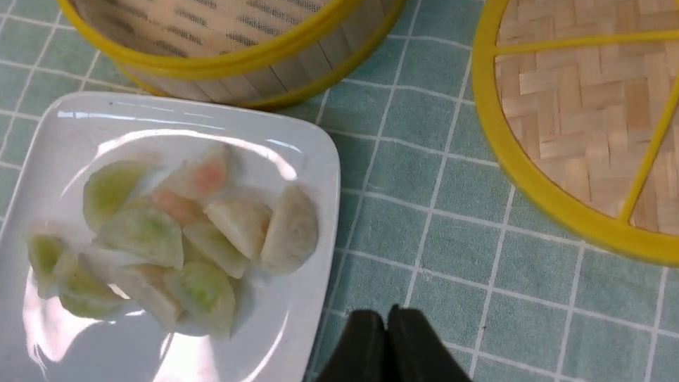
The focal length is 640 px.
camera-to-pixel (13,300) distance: 17.9 inches
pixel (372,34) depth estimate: 17.2 inches
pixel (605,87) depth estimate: 14.9 inches
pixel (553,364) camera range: 14.5 inches
